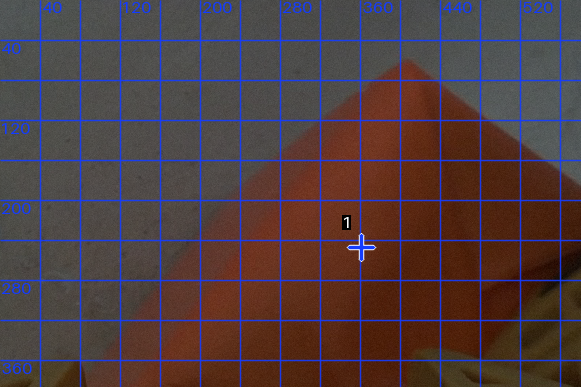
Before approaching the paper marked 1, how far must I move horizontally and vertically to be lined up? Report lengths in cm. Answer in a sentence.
The planar move that aligns the end effector with the paper marked 1 is 2.3 centimeters right and 1.0 centimeters up.
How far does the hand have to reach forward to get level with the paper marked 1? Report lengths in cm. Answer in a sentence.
Counting only the direction the gripper points, the paper marked 1 is ahead of the jaw tips by 2.4 centimeters.
